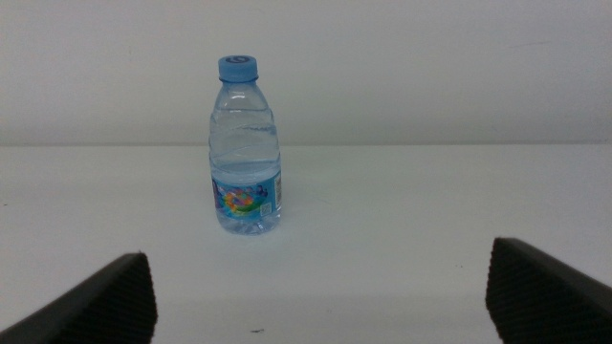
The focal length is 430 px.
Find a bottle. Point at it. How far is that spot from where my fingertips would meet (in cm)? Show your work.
Where the fingertips would meet: pixel (325, 290), depth ≈ 11.9 cm
Bottle: pixel (243, 139), depth ≈ 36.3 cm
Forward = object depth − fingertip depth = 36.3 − 11.9 = 24.4 cm
Right of the fingertips ≈ -5.4 cm
Down from the fingertips ≈ -6.1 cm
Total distance = √(forward² + right² + down²) = √(24.4² + (-5.4)² + (-6.1)²) = 25.7 cm
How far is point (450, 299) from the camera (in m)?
0.360
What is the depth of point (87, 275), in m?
0.373
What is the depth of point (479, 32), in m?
0.570
